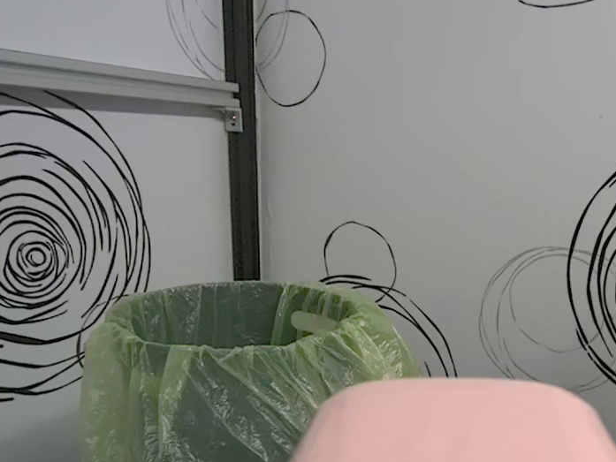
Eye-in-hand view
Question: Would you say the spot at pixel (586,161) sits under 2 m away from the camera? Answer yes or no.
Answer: Yes.

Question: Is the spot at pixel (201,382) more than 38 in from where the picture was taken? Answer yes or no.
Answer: No.

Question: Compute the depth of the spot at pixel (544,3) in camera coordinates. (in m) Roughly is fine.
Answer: 0.71 m.

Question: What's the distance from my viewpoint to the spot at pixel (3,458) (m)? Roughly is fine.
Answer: 0.71 m.

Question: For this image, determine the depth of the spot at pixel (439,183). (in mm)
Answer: 802 mm.

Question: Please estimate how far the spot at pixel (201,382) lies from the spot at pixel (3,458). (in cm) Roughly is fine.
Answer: 43 cm.

